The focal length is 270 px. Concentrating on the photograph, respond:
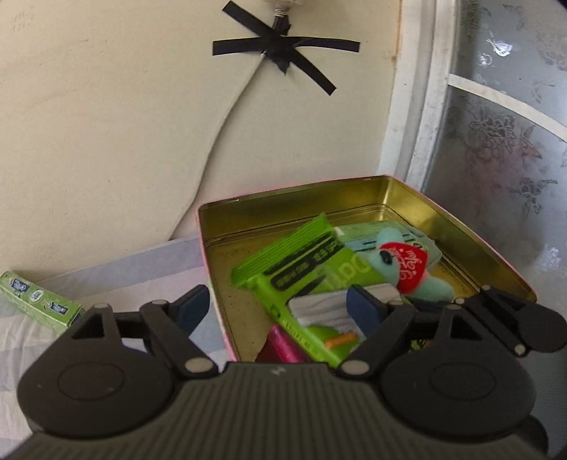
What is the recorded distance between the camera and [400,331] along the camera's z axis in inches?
3.03

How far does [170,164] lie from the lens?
0.999 feet

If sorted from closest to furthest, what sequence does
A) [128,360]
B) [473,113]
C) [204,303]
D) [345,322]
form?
1. [128,360]
2. [204,303]
3. [345,322]
4. [473,113]

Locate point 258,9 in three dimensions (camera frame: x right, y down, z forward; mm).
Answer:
(-22, -264, 238)

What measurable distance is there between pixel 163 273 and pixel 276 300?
175 millimetres

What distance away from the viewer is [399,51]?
361 millimetres

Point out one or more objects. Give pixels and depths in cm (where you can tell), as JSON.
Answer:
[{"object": "gold tin", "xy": [408, 198], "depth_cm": 36.8}, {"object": "bed sheet", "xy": [116, 269], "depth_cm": 30.3}, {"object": "green box", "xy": [38, 297]}]

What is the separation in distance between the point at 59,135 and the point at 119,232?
15.5cm

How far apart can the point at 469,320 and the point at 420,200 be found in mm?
318

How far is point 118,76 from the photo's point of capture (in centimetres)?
21.3

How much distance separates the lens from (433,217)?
0.327 metres

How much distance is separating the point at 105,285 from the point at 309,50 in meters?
0.412

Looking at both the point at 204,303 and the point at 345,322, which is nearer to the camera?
the point at 204,303

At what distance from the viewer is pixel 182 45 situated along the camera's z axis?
22.9cm

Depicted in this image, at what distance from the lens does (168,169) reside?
1.008 ft

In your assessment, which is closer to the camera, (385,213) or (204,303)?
(204,303)

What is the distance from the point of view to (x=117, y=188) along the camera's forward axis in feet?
0.927

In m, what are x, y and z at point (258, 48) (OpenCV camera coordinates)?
(-0.022, -0.219, 0.269)
